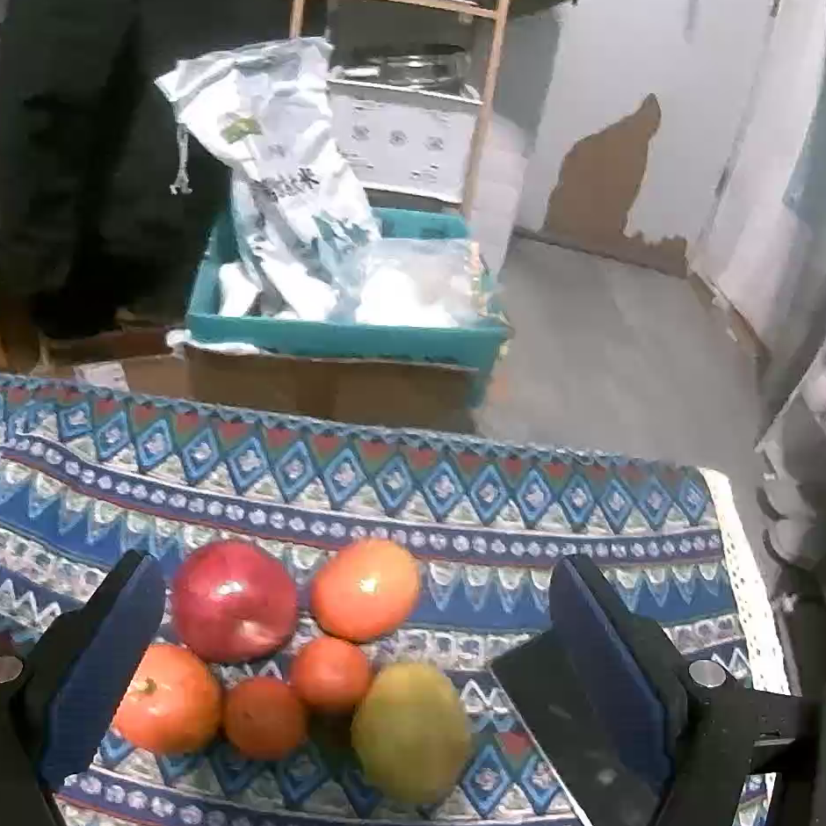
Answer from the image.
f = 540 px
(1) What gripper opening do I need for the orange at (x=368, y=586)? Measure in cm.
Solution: 6.6
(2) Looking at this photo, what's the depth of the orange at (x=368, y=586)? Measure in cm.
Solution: 29.0
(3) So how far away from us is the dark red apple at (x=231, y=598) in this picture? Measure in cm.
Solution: 26.8
